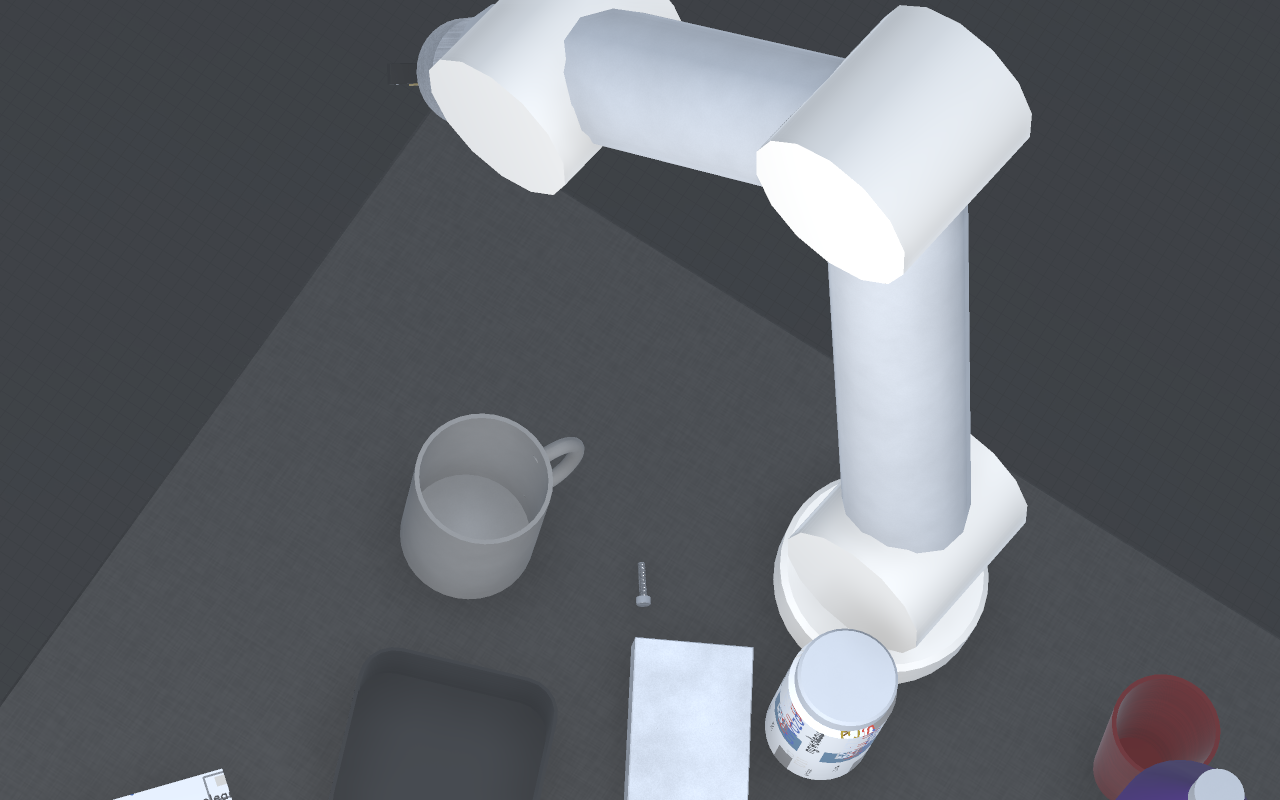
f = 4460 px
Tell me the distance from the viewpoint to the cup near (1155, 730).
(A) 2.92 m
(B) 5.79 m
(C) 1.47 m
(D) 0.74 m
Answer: (A) 2.92 m
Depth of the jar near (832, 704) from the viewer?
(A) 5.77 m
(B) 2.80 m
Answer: (B) 2.80 m
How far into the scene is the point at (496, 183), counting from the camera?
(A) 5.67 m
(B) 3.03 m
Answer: (B) 3.03 m
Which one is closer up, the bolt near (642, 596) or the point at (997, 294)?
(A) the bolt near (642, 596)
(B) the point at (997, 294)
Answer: (A) the bolt near (642, 596)
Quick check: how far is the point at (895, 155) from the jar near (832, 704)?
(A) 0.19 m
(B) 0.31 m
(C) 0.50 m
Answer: (C) 0.50 m
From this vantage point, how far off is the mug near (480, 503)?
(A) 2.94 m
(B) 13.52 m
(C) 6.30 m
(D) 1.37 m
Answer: (A) 2.94 m
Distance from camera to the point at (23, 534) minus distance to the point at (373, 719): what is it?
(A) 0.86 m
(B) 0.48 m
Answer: (A) 0.86 m
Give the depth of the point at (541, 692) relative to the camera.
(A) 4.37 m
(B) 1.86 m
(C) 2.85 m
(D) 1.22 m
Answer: (C) 2.85 m
